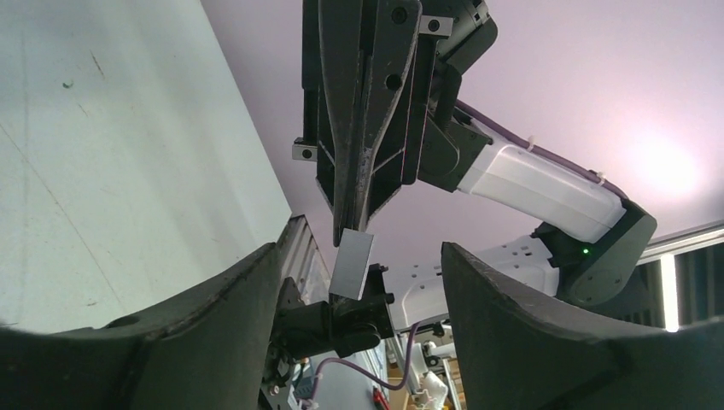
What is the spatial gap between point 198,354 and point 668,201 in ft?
2.967

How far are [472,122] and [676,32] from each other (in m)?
0.537

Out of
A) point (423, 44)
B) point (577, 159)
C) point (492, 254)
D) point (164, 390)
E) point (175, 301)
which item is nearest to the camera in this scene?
point (164, 390)

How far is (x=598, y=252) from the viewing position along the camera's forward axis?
0.378 metres

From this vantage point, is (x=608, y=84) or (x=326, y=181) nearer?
(x=326, y=181)

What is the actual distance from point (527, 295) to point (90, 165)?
0.298 metres

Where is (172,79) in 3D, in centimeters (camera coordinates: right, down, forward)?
(-21.5, -14.3, 41.1)

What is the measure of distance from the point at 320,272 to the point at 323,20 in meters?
0.601

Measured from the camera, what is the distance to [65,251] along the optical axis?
0.223 meters

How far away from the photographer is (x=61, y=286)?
0.213 meters

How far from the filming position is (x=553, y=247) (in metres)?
0.419

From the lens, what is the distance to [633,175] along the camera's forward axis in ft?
2.291

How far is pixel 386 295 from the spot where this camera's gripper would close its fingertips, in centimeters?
28.0

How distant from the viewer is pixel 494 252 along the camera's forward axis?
44.8 cm

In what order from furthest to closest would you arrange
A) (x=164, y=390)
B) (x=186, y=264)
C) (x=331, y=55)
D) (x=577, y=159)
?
1. (x=577, y=159)
2. (x=186, y=264)
3. (x=331, y=55)
4. (x=164, y=390)

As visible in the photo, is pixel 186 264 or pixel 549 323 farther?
pixel 186 264

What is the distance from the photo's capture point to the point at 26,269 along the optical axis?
0.650 feet

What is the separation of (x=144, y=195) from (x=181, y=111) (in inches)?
5.55

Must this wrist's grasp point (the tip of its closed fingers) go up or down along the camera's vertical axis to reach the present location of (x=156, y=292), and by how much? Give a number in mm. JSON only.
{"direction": "down", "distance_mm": 50}

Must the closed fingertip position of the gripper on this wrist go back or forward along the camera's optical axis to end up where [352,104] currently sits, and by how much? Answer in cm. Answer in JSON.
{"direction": "forward", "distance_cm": 2.1}

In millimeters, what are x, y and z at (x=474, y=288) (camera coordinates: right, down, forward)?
(31, 23, 102)

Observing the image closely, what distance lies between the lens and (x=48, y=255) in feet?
0.696

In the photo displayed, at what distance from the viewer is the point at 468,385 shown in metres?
0.108

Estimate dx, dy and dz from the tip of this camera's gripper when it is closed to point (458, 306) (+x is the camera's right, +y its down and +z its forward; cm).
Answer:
(3.2, 1.4, -3.2)

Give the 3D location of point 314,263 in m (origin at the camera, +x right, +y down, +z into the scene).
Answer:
(-0.096, 0.111, 0.717)

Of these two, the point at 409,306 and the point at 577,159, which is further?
the point at 577,159

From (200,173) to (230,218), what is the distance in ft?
0.214
